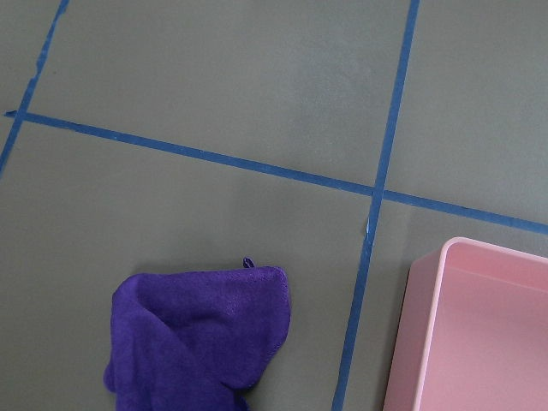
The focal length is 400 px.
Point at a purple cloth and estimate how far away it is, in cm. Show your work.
Location: (197, 336)
Endpoints: (111, 336), (285, 336)
Apparent size = 285 - 111 = 174 px
True size ≈ 15.9 cm
Distance from the camera = focal length × true size / apparent size = 400 × 15.9 / 174 = 36.6 cm
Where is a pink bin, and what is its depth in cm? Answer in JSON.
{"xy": [471, 353], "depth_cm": 37.8}
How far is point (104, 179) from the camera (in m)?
0.425
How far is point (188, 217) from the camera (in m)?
0.415
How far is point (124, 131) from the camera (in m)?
0.435
